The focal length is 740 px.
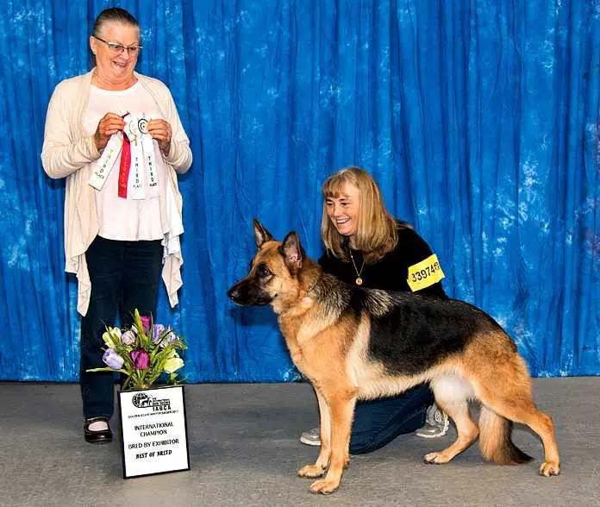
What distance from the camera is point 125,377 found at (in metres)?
4.88

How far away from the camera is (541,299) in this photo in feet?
16.4

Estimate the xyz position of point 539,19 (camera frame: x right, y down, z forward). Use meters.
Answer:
(1.57, -1.53, 4.83)

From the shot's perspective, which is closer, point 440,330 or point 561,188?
point 440,330

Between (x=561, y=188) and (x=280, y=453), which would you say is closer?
(x=280, y=453)

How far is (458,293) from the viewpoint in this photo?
4.99m

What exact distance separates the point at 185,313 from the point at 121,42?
2.09 meters

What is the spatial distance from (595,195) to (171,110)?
2.91 meters

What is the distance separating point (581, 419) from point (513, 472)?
1034 millimetres

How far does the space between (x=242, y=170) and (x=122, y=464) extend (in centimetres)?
234

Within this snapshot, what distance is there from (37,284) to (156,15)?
1.94 m

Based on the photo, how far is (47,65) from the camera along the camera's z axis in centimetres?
480

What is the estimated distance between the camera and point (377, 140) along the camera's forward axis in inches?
192

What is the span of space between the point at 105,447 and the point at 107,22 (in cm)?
201

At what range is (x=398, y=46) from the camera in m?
4.80

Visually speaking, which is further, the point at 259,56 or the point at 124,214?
the point at 259,56

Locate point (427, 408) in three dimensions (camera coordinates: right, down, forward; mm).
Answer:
(654, 796, 3795)

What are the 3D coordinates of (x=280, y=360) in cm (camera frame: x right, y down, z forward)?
(-13, 73, 503)

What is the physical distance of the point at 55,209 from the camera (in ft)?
16.2

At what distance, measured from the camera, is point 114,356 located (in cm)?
325

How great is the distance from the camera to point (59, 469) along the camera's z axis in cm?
327
